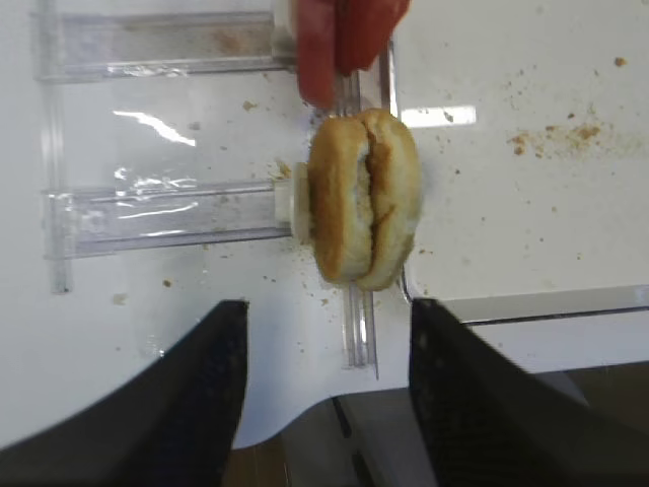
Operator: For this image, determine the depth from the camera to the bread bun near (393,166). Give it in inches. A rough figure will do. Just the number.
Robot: 8
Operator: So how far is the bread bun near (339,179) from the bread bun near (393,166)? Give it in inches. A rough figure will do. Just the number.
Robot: 1
